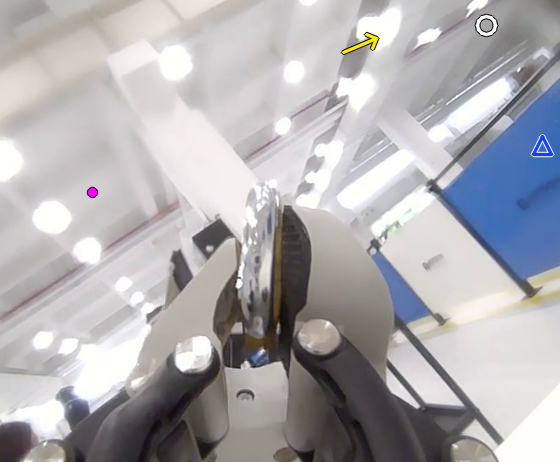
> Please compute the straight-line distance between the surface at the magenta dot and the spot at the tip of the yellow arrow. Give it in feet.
12.1 ft
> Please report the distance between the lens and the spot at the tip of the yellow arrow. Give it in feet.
16.4 ft
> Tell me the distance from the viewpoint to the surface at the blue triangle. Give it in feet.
8.3 ft
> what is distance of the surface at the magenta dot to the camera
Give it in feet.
14.9 ft
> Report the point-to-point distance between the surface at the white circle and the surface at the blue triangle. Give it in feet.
14.2 ft
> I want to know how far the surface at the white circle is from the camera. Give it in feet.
19.3 ft
